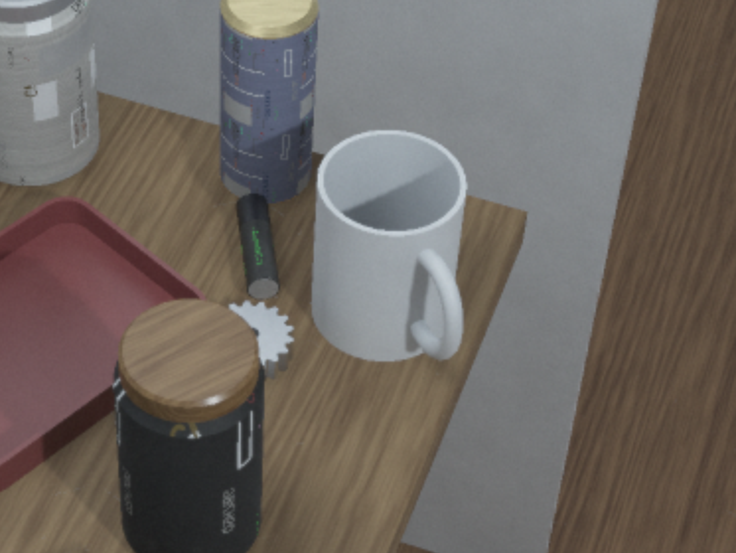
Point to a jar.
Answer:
[190, 435]

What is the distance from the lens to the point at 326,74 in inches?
64.09

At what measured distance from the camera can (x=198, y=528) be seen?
0.957m

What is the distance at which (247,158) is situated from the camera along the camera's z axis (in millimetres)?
1135

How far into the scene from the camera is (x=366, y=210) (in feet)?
3.636

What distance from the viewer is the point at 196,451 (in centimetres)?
91.3
